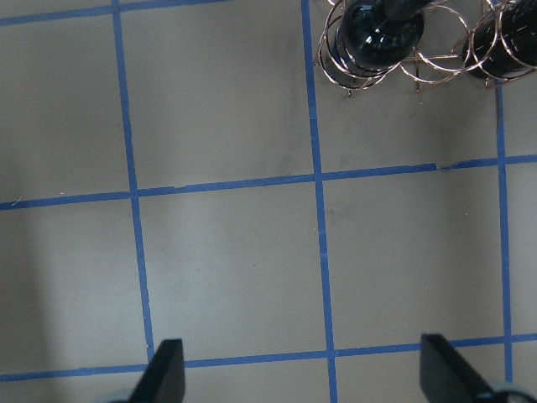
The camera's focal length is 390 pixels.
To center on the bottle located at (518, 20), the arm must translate right.
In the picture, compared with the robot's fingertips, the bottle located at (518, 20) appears higher.
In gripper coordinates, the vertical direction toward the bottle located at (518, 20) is up.
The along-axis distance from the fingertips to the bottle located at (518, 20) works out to 0.22m.
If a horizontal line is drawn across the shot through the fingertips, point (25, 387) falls below it.
